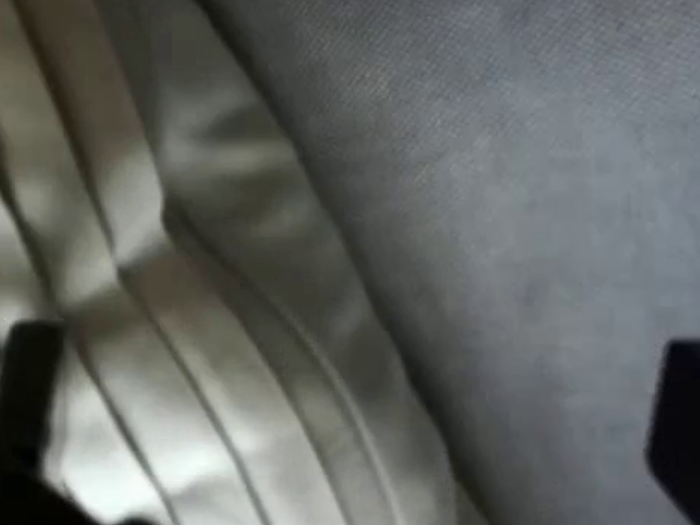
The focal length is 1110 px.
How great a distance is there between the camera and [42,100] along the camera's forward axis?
16.7 centimetres

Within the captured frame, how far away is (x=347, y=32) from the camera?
0.819 feet

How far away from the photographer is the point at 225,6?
10.04 inches

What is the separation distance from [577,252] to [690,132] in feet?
0.106

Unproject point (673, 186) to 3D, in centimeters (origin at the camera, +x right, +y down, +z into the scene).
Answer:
(6.3, -1.5, 23.9)

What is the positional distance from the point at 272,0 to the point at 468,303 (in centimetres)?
8.1

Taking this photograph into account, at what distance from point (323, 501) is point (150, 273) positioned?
45 millimetres

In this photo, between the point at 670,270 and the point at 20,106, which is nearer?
the point at 20,106

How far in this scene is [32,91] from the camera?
0.547 ft

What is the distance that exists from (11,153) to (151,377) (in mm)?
41

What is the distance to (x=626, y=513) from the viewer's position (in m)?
0.253

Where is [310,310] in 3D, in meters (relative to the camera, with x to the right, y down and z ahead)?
(-0.007, 0.008, 0.186)

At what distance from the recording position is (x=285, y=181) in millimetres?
198

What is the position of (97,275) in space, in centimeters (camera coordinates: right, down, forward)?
(-3.9, 0.2, 16.9)

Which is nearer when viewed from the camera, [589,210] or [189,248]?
[189,248]

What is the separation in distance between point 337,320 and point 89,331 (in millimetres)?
44

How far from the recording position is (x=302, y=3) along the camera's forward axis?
0.250m

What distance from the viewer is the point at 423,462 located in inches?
7.67

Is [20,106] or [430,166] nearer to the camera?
[20,106]

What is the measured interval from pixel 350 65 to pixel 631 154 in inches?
2.40

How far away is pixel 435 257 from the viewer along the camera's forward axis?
25.4cm
